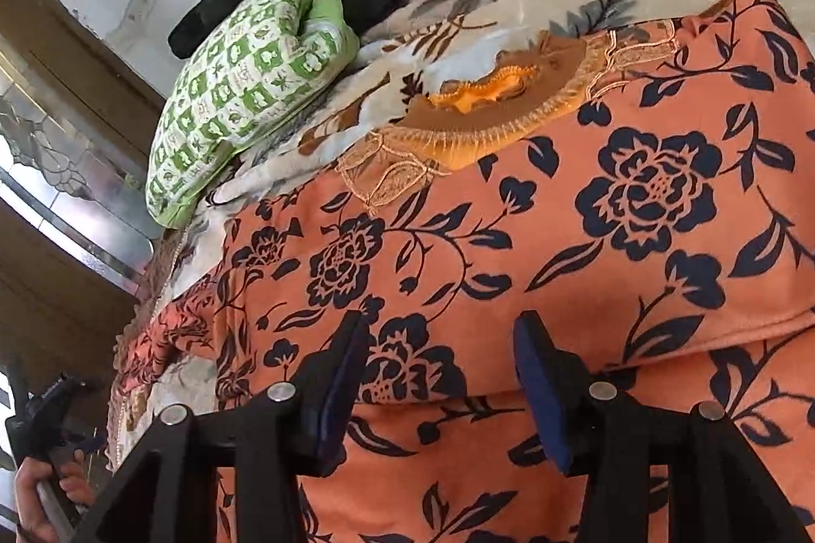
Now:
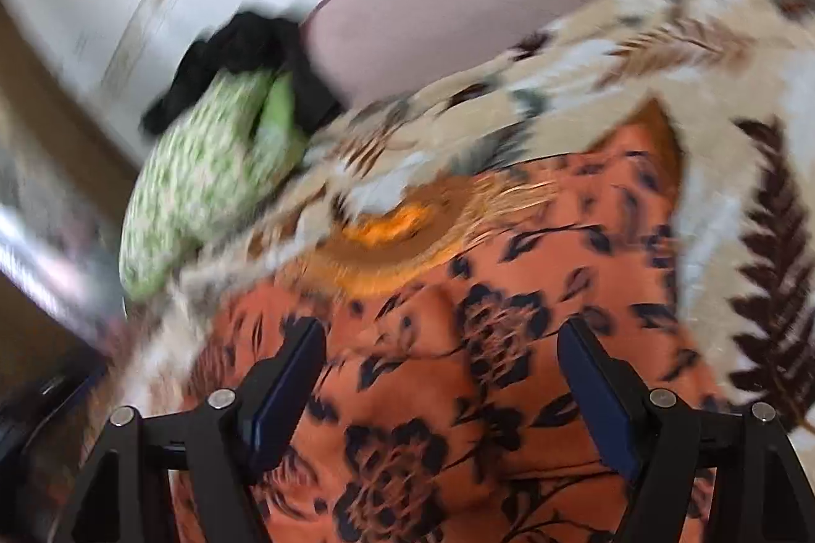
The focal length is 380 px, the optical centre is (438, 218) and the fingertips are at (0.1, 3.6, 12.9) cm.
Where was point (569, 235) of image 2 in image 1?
[718, 75]
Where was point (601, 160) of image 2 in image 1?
[733, 10]
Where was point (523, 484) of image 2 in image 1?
[725, 354]
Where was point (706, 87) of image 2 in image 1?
out of view
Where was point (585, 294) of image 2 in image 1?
[752, 129]
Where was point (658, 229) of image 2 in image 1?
[812, 66]
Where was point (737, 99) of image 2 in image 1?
out of view
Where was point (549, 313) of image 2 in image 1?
[718, 149]
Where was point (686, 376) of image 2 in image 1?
out of view
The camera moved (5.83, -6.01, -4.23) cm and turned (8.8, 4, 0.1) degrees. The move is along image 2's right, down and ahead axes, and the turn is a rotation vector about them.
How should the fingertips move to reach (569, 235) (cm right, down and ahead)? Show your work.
Same point in image 1: (718, 75)
Lens distortion: too large to triangulate
Estimated depth: about 20.7 cm
Right of the camera: about 7.5 cm
Down from the camera: about 1.0 cm
From the fingertips = (right, down, depth) - fingertips = (7.5, 1.0, 20.7) - (0.1, 3.6, 12.9) = (7.4, -2.6, 7.8) cm
Between the fingers? no
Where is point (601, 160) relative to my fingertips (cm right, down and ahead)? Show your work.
Same point in image 1: (733, 10)
Lens distortion: too large to triangulate
Estimated depth: about 22.1 cm
Right of the camera: about 10.3 cm
Down from the camera: about -3.7 cm
From the fingertips = (right, down, depth) - fingertips = (10.3, -3.7, 22.1) - (0.1, 3.6, 12.9) = (10.2, -7.3, 9.2) cm
Between the fingers? no
